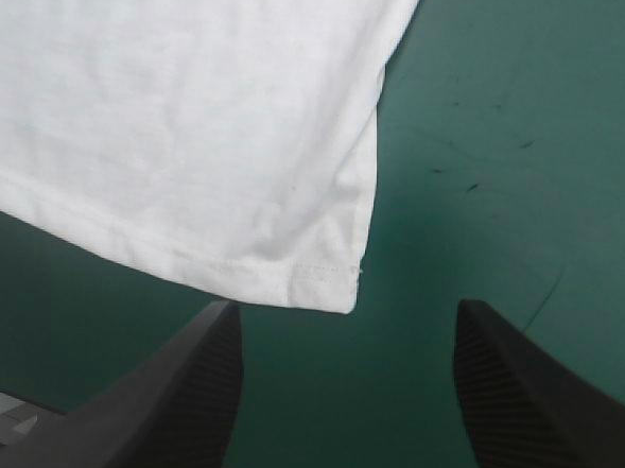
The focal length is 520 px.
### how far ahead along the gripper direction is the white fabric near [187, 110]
about 163 millimetres

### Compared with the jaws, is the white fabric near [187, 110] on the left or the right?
left

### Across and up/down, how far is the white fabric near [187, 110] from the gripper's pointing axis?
left by 79 millimetres, then up by 21 millimetres

